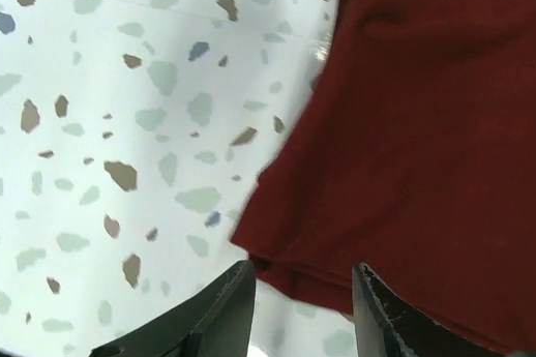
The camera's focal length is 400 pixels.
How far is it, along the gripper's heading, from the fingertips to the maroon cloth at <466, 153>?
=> Around 8.9cm forward.
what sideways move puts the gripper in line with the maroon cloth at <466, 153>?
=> 8.8cm to the right or so.
